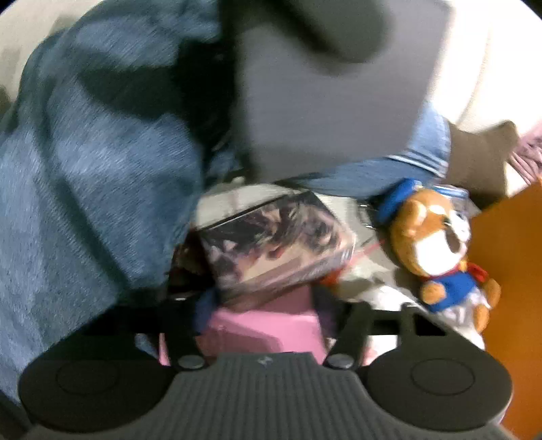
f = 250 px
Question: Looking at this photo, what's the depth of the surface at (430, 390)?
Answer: 4.0 centimetres

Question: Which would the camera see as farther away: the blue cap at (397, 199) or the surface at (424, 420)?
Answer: The blue cap at (397, 199)

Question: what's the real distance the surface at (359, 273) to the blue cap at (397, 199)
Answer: 5.7 centimetres

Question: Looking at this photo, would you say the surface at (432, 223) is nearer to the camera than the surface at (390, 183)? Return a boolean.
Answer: True

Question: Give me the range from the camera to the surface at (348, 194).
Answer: 18.1 centimetres

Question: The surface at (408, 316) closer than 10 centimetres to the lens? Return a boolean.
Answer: True

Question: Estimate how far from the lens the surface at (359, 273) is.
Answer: 16.7 centimetres

